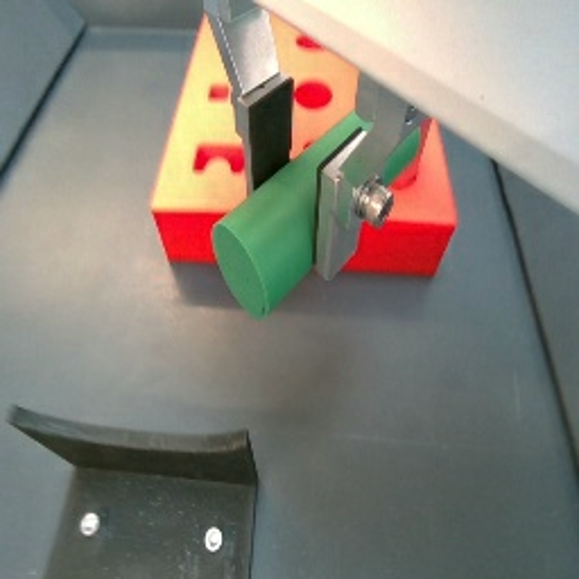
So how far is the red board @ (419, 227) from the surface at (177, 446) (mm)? approximately 199 mm
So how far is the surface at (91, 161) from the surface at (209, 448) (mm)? approximately 289 mm
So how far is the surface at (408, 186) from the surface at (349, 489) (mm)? approximately 172 mm
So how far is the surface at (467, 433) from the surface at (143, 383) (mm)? approximately 231 mm
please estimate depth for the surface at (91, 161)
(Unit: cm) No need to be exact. approximately 36 cm
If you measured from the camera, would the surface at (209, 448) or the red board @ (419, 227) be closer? the surface at (209, 448)
